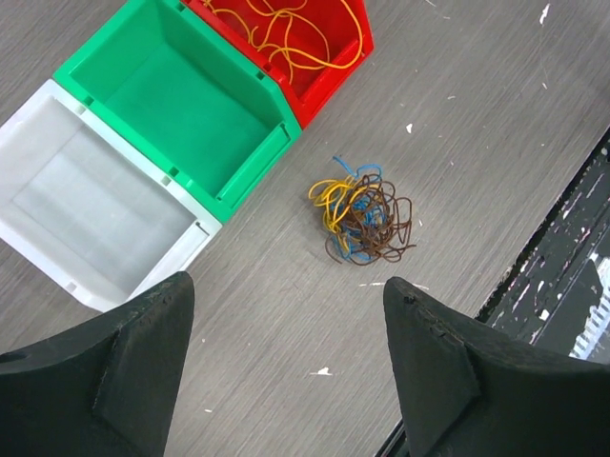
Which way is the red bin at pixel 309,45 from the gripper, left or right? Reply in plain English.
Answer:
In the photo, the red bin at pixel 309,45 is found to the right of the gripper.
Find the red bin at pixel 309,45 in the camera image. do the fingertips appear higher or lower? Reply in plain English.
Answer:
The fingertips are lower in the camera image.
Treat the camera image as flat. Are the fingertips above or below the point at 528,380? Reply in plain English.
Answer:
The fingertips appear above the point at 528,380 in the camera image.
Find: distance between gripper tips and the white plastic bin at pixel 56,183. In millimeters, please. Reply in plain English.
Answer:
From the fingertips, the distance to the white plastic bin at pixel 56,183 comes to 341 millimeters.
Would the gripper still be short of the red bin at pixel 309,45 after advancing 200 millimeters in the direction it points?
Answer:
yes
